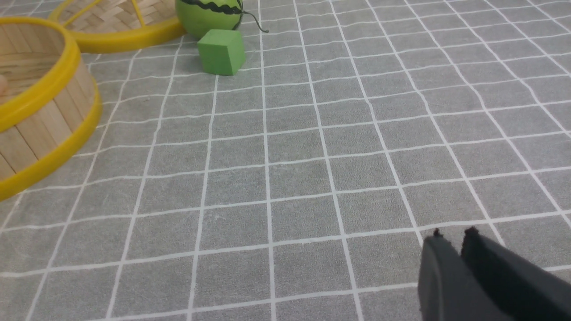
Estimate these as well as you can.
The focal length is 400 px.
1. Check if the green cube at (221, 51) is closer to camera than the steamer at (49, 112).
No
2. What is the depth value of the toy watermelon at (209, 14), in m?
About 0.46 m from the camera.
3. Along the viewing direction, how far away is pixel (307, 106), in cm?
Roughly 38 cm.
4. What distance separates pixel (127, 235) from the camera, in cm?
That's 28 cm.
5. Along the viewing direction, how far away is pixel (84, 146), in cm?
Estimated at 36 cm.
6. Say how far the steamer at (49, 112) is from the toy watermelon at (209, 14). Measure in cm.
About 21 cm, straight-line.
